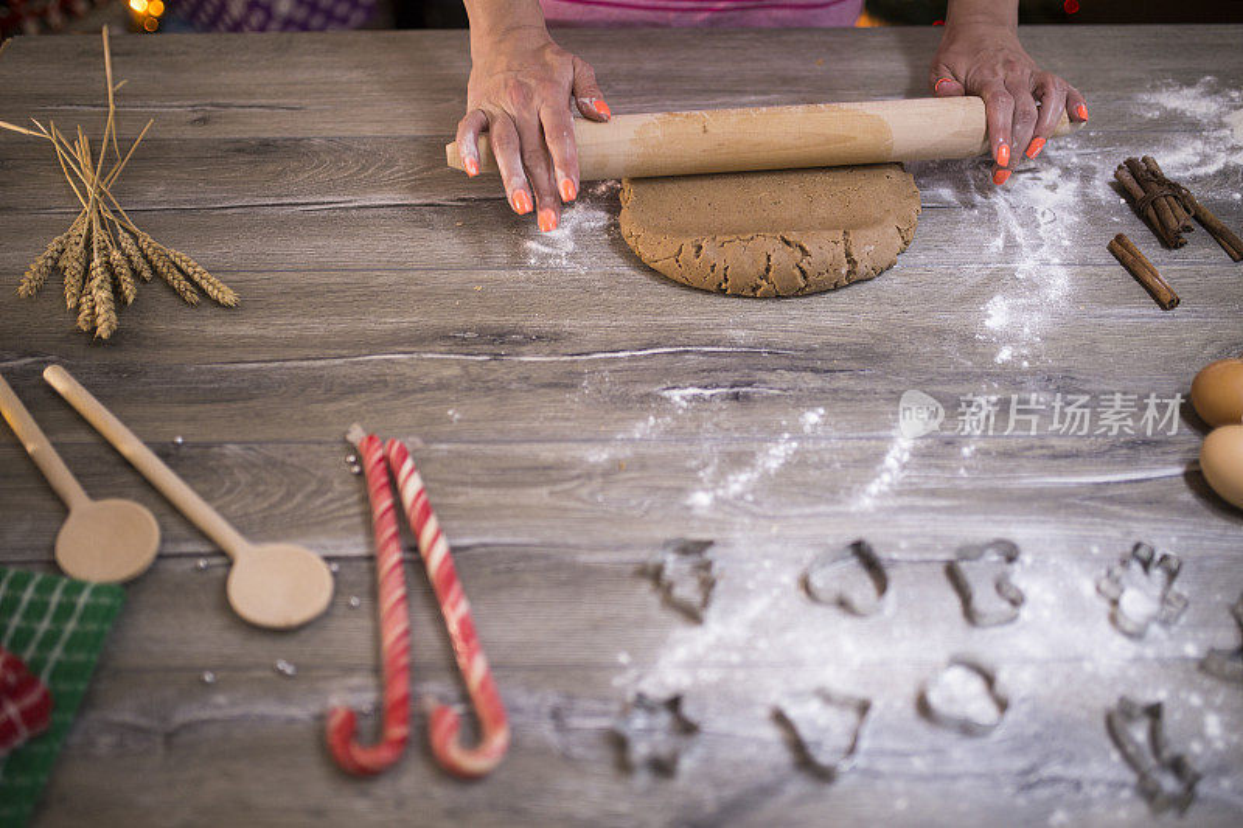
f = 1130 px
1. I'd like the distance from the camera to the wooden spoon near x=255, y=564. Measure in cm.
around 60 cm
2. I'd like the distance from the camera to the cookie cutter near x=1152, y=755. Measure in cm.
around 55 cm
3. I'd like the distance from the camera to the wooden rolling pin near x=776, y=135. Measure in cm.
around 77 cm
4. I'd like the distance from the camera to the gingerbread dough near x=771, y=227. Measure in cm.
around 76 cm
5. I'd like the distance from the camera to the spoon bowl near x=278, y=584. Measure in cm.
around 59 cm
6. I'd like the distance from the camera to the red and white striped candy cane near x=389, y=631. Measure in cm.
around 57 cm
